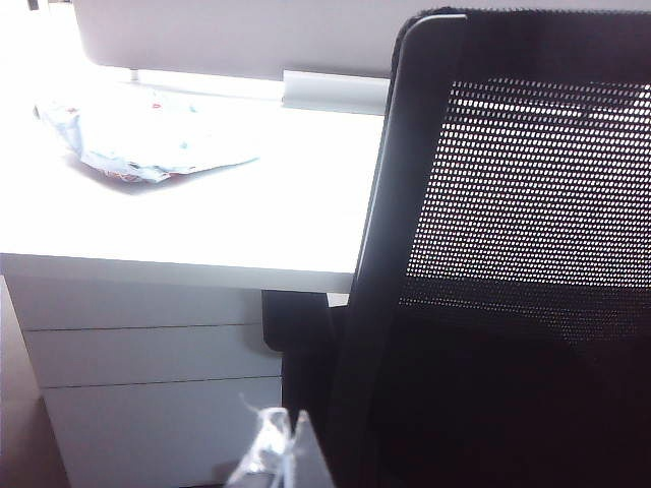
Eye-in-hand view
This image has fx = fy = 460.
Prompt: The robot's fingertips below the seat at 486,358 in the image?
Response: Yes

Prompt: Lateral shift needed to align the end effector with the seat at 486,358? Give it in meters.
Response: Right: 0.149 m

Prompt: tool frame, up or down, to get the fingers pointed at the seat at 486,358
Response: Down

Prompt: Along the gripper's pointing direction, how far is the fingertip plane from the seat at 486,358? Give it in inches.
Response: 10.3 in

